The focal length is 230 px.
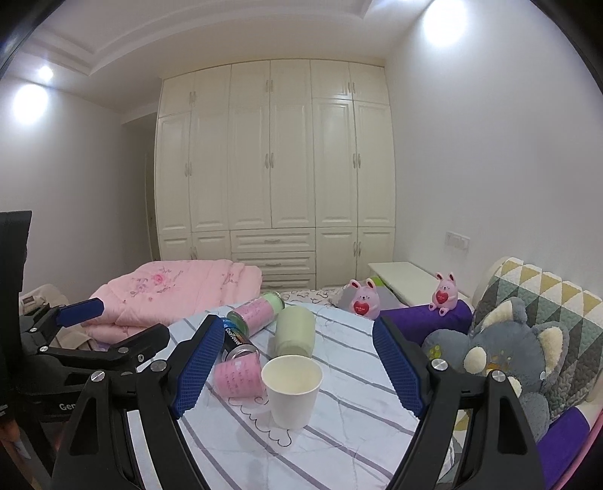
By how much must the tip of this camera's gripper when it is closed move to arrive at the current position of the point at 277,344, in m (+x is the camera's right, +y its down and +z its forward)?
(-0.034, 0.110, 0.248)

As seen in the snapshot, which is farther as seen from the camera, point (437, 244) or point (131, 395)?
point (437, 244)

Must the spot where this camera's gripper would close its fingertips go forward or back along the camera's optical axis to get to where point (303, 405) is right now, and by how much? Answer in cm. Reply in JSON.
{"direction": "forward", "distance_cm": 9.7}

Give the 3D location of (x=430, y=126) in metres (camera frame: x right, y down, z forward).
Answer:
(0.963, -0.952, 1.275)

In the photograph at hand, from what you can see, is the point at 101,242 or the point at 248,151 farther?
the point at 101,242

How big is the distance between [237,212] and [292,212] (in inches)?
19.90

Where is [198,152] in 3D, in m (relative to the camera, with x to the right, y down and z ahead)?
(-0.929, -1.008, 1.894)

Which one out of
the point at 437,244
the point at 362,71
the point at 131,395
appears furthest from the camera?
the point at 362,71

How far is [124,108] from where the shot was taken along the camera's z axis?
2.040 m

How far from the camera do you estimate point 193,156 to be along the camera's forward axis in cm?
190.2

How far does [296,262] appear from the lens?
2188 mm

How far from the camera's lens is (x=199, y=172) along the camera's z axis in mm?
1947

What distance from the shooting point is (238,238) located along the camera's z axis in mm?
2112

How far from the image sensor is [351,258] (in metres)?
2.202

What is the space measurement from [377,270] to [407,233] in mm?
496

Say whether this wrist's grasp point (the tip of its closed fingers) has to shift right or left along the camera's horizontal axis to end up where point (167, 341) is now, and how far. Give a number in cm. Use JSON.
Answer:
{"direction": "left", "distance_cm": 9.4}

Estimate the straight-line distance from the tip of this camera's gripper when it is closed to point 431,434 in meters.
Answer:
0.094

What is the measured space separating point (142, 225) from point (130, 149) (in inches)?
47.97

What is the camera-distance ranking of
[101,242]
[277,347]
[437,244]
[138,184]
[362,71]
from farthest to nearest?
[138,184], [101,242], [362,71], [437,244], [277,347]

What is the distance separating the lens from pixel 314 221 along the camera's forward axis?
2107 millimetres

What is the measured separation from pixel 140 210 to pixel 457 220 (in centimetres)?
389.8

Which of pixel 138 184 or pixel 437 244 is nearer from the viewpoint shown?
pixel 437 244

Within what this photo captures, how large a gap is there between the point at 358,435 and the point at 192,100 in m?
2.609

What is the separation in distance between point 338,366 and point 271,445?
7.62 inches

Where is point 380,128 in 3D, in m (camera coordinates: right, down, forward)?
(0.805, -1.256, 1.890)

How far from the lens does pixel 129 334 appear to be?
0.827 meters

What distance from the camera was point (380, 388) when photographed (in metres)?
0.308
